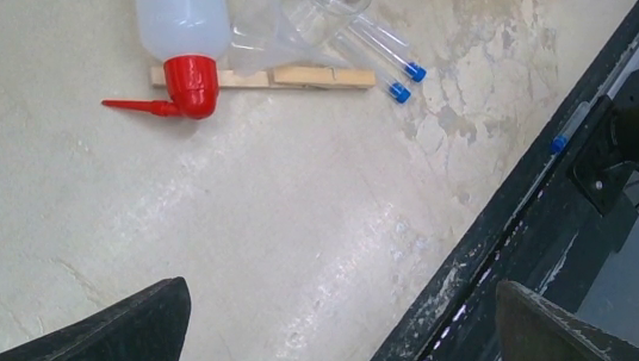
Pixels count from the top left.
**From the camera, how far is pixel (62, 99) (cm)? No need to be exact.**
35cm.

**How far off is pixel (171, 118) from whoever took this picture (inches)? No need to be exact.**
15in.

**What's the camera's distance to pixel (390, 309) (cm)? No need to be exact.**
42cm.

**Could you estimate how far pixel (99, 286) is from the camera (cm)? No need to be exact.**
34cm.

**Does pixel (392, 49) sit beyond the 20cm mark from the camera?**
Yes.

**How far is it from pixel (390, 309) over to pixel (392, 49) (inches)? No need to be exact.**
9in.

